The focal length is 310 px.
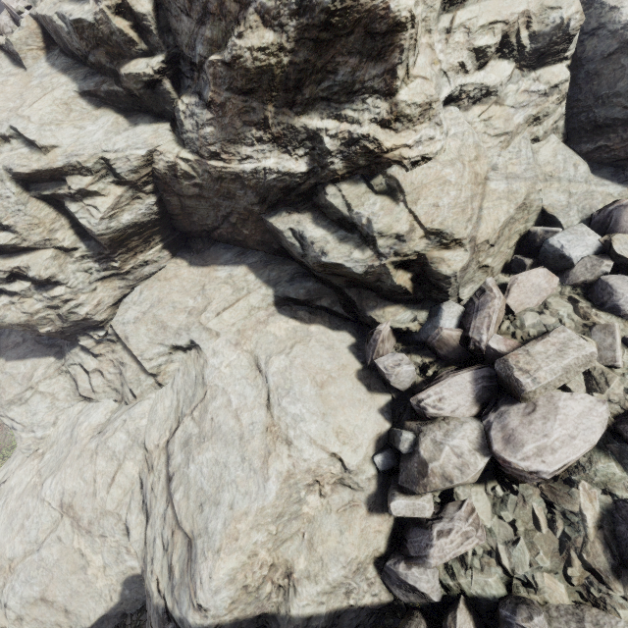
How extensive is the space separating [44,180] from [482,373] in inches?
298

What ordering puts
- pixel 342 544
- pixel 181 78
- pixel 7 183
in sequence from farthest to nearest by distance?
pixel 7 183 → pixel 181 78 → pixel 342 544

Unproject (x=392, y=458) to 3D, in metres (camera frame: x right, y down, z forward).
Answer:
(1.16, 2.15, 4.66)

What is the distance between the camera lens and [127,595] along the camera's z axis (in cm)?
638

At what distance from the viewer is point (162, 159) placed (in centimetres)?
510

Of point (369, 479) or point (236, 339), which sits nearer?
point (369, 479)

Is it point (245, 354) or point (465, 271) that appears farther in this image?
point (245, 354)

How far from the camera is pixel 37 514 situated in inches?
273

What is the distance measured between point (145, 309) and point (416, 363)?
18.6 ft

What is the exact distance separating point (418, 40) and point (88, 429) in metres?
9.44

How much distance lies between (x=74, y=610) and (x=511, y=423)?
9.21 metres

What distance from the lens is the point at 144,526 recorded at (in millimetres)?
5945

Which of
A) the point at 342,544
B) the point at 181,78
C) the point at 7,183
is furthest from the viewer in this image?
the point at 7,183

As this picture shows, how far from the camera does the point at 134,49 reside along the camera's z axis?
4.45 m

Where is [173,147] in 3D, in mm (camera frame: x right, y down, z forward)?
(-2281, -2694, 5086)

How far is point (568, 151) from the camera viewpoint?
513 centimetres

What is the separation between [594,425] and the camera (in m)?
3.54

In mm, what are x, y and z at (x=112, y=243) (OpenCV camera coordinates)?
(-3765, -1310, 5863)

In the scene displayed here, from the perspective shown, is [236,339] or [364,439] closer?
[364,439]

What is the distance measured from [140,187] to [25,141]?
70.3 inches

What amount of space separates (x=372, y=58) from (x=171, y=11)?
280 cm

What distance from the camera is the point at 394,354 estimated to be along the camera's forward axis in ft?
17.1

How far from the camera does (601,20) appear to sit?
15.1 feet
